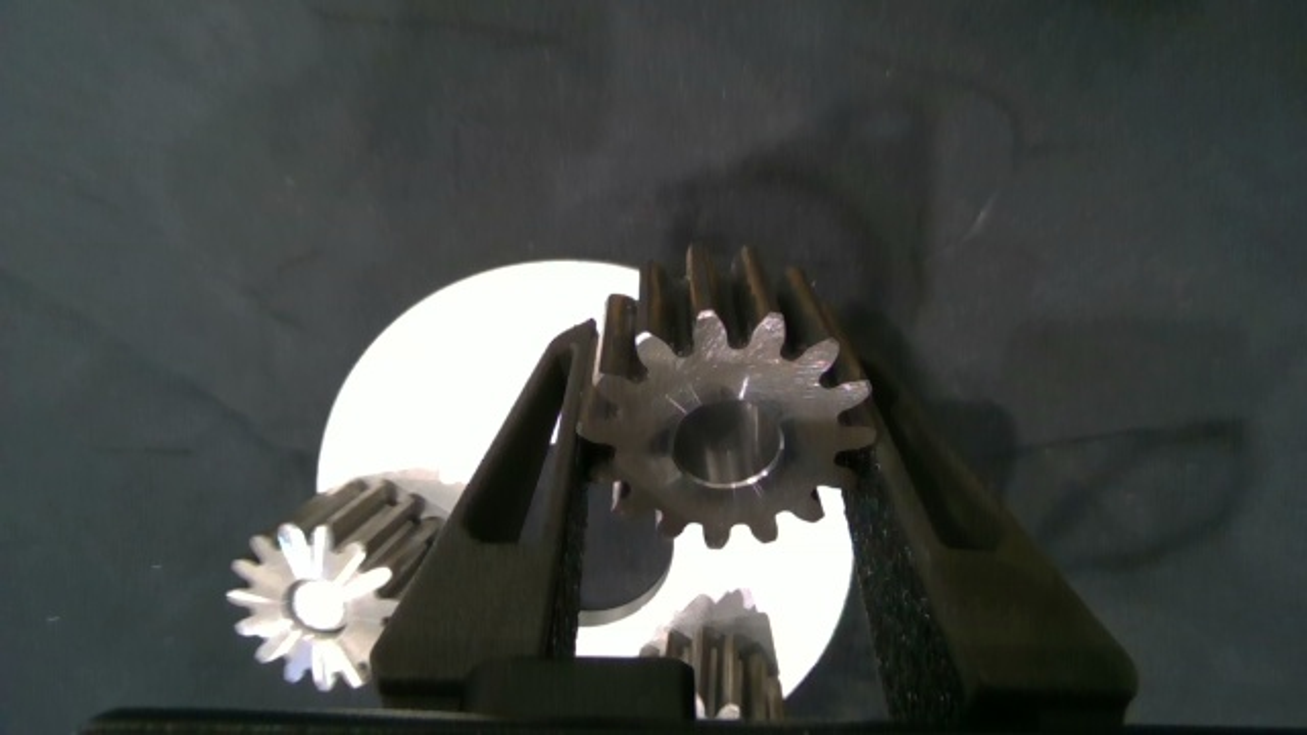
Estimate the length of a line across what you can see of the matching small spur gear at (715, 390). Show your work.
Actual size: about 4.3 cm
Edges: (655, 266), (775, 514)
Size in the image = sqrt((775 - 655)^2 + (514 - 266)^2) = 276 px
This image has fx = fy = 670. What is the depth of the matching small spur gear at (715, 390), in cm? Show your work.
Distance = focal length * actual size / size in the image = 670 * 4.3 / 276 = 10.4 cm
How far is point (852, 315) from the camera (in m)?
0.153
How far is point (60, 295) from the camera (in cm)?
17.5
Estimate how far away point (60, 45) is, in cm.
16.0
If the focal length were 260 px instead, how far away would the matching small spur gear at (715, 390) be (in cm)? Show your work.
Distance = focal length * actual size / size in the image = 260 * 4.3 / 276 = 4.1 cm
